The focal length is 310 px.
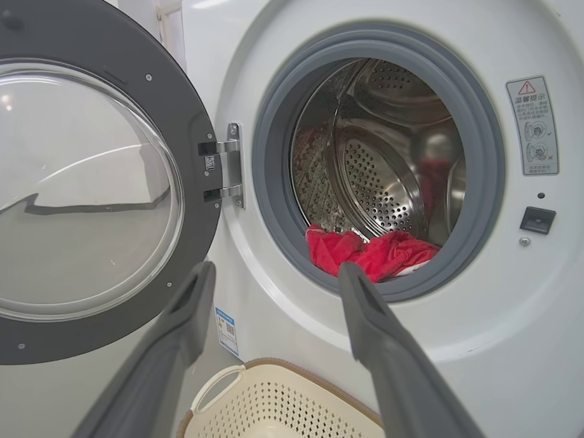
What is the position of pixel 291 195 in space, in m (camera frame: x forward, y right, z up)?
(0.558, -0.004, 0.041)

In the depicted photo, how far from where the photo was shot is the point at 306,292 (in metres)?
0.500

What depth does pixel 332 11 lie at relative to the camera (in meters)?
0.357

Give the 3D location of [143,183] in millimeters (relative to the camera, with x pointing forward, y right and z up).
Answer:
(414, -204, 48)

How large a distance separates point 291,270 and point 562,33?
0.397 m

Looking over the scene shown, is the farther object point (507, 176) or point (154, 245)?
point (154, 245)

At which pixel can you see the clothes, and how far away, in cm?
(369, 250), 47.3 cm

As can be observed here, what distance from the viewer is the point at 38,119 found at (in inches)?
12.82

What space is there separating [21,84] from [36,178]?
0.100 meters

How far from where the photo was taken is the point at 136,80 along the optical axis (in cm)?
38.7

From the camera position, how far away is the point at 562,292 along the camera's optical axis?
10.76 inches

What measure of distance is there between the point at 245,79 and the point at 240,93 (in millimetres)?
21

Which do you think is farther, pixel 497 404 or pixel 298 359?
pixel 298 359

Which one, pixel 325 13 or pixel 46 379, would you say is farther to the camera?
pixel 46 379

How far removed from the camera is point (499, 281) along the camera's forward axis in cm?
32.0

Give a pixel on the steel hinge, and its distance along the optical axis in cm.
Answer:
(232, 164), 51.5 cm

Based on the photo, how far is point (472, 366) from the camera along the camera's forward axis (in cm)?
33.7

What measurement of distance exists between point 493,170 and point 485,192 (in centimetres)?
2.1

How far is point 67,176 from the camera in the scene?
0.354 meters
